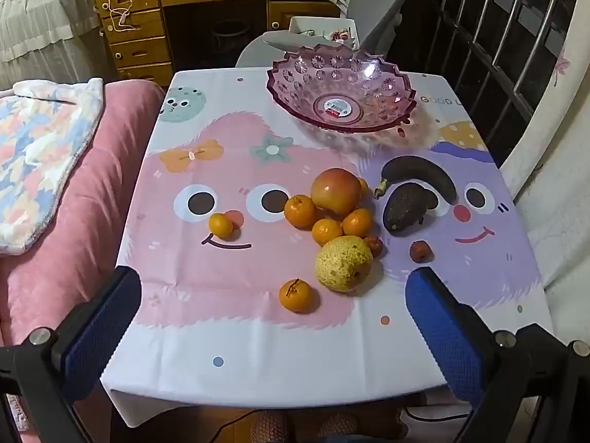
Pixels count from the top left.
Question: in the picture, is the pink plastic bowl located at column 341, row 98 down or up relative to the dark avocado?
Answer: up

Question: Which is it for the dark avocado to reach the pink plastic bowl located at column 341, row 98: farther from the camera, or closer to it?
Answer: farther

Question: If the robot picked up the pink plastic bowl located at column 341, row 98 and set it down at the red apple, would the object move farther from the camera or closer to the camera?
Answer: closer

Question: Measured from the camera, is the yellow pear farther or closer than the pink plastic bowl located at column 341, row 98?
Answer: closer

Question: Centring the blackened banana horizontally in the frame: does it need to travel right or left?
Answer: left

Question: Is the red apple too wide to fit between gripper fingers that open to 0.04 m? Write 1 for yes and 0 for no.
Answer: 1

